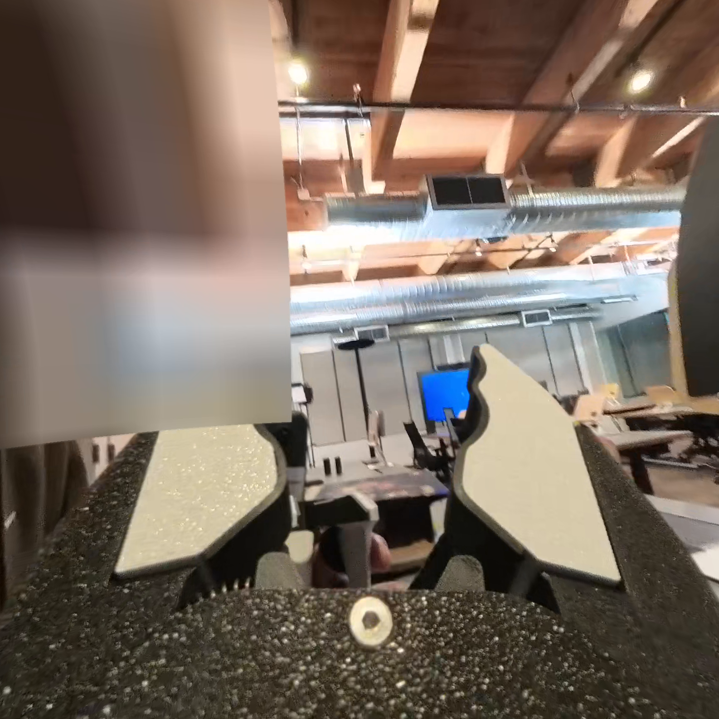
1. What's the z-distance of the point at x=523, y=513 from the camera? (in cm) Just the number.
7
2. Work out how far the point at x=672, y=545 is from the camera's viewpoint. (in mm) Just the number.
62
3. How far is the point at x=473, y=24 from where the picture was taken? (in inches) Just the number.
92
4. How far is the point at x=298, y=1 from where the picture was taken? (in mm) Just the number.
2122
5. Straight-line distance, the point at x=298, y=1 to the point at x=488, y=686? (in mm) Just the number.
2954
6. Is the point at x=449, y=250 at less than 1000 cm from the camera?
Yes
